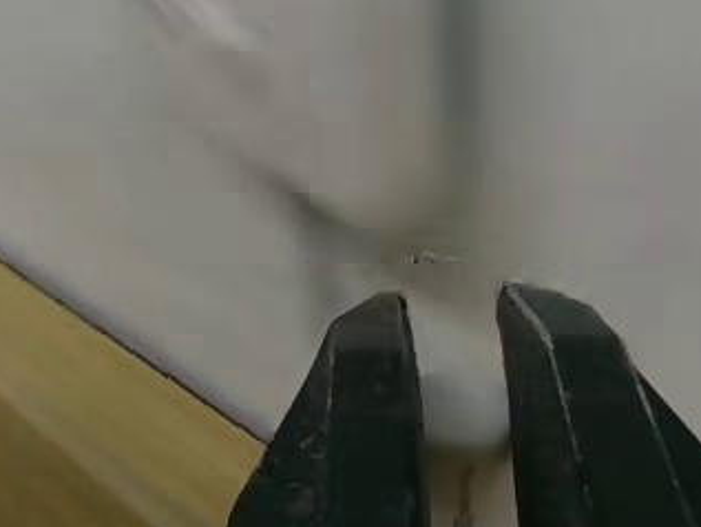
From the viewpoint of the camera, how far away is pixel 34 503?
36.0 centimetres

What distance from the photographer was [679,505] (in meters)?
0.07

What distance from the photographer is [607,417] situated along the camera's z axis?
0.232 feet

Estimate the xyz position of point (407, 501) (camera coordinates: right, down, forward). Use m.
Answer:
(0.004, 0.018, 0.065)

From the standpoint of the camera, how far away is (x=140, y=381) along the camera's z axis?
1.337 feet

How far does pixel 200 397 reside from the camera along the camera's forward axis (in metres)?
0.40

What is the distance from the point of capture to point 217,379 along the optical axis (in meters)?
0.38

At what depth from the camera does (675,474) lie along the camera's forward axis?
0.219 feet

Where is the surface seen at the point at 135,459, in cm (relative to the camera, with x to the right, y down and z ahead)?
(-9.1, 8.3, 37.3)

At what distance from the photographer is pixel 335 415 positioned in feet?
0.24

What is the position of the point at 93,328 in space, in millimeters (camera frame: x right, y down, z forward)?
(-130, 33, 444)

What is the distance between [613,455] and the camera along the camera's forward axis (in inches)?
2.67

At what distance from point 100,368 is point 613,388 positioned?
374mm
